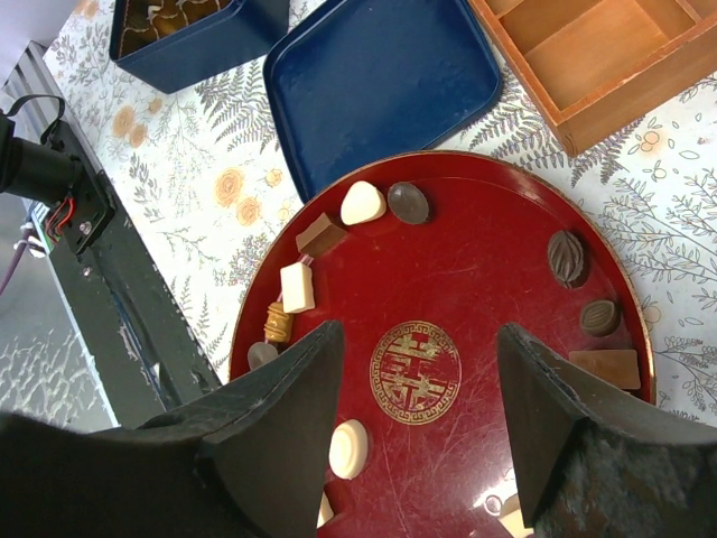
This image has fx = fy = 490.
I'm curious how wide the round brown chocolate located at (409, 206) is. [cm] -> about 2.9 cm
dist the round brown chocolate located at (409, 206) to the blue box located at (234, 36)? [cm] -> about 25.9 cm
